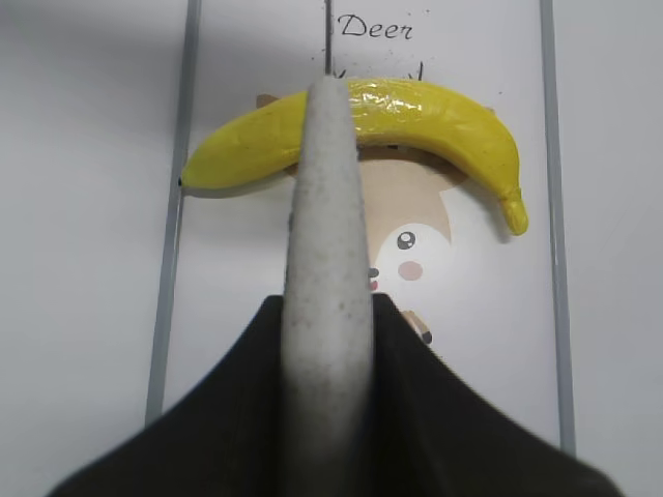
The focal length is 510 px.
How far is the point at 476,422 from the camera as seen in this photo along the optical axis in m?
0.070

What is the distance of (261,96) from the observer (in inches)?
11.62

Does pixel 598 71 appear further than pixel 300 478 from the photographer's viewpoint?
Yes

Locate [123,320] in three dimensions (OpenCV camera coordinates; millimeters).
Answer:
(-112, 49, 273)

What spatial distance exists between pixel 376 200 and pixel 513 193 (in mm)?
72

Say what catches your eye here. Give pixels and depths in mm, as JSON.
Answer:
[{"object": "pale handle", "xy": [329, 260], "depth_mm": 99}]

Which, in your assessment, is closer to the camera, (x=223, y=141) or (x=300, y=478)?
(x=300, y=478)

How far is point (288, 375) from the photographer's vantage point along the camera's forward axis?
0.091 metres

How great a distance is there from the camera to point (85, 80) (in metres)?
0.295

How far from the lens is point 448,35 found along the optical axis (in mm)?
306

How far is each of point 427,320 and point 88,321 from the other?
0.181m

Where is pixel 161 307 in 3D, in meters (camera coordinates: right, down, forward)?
(-0.092, 0.042, 0.273)

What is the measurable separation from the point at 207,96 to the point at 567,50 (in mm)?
216

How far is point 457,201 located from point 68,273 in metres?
0.217

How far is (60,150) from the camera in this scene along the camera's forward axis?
11.32 inches

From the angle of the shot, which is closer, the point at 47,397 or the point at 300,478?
the point at 300,478

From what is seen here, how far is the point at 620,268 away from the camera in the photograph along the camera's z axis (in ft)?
0.951

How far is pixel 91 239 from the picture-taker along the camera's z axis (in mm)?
280
